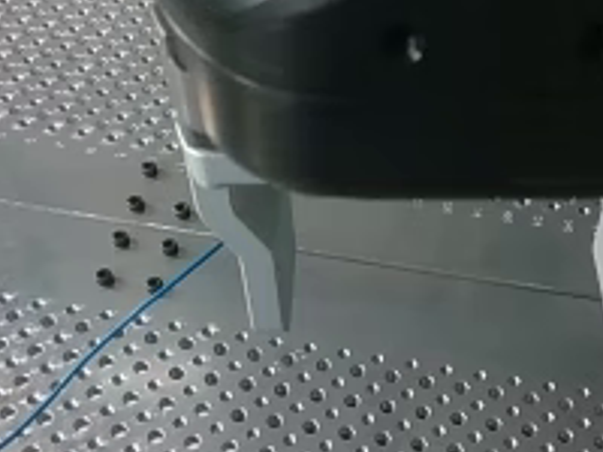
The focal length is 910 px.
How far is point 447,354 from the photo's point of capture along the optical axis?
52.6cm

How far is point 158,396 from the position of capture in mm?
507

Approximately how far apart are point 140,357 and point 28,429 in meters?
0.069

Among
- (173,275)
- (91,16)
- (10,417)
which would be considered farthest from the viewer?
(91,16)

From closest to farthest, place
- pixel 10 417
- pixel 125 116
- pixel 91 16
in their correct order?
pixel 10 417 → pixel 125 116 → pixel 91 16

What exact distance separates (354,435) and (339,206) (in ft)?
0.540

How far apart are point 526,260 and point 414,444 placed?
0.150 m

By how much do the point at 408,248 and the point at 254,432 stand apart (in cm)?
15.8

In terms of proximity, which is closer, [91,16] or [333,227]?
[333,227]

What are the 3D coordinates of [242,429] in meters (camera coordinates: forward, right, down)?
(0.494, -0.032, 0.110)

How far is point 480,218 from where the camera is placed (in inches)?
23.33

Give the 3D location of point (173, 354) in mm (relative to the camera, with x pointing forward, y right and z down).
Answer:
(524, -72, 73)

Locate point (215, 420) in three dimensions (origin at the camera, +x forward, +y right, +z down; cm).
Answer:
(49.7, -4.7, 10.6)

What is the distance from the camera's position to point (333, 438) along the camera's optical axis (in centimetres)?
49.0

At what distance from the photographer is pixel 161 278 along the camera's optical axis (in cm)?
55.9

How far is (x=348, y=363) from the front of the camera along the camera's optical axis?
521 millimetres

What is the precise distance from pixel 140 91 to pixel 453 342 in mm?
290

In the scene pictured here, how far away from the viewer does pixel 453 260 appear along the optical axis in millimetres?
569

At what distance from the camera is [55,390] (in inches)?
18.55

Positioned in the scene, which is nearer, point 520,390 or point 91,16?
point 520,390

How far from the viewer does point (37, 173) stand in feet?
2.008

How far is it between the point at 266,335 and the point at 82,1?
1.103 feet
